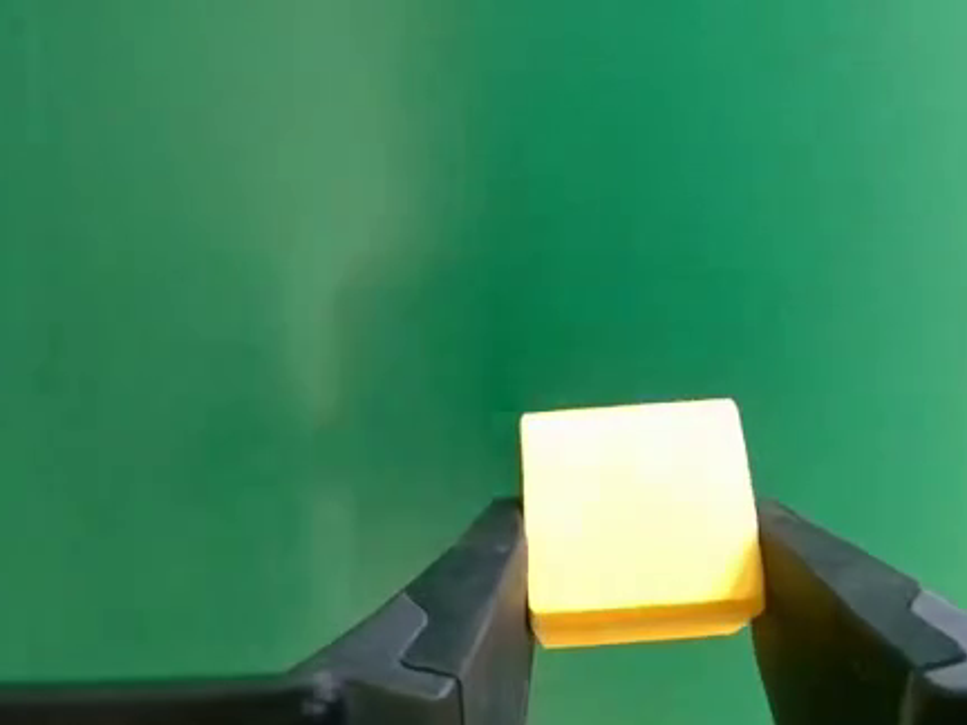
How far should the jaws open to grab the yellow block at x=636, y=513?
30 millimetres
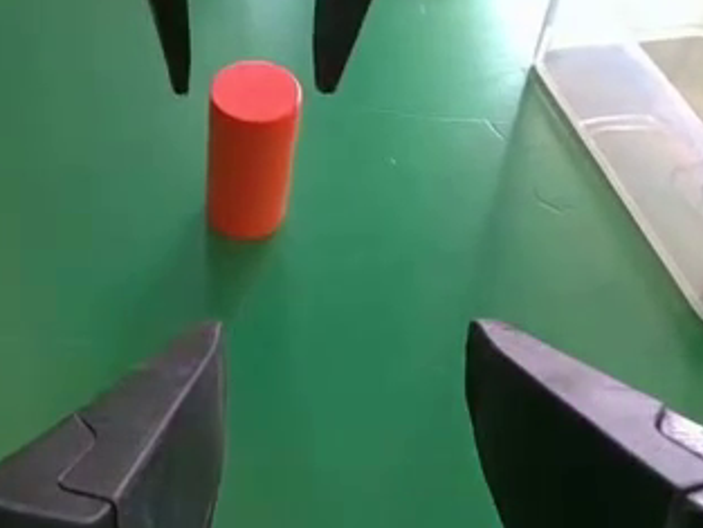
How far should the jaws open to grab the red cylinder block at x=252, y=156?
27 millimetres
